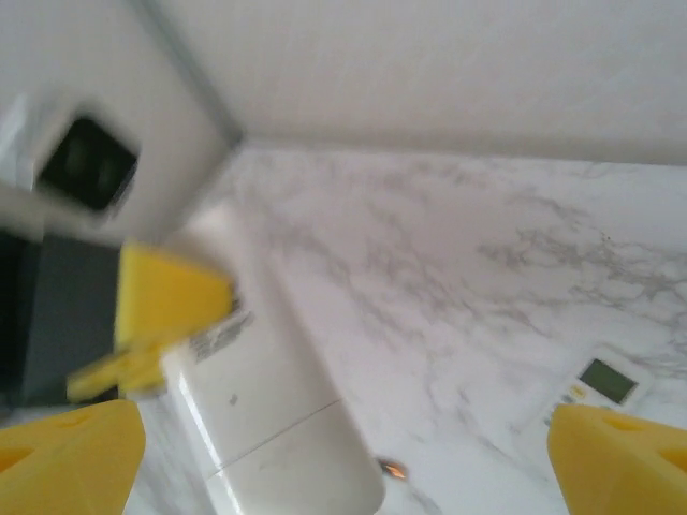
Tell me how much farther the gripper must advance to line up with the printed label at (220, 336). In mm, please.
Close to 57 mm.
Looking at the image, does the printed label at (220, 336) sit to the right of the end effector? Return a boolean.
false
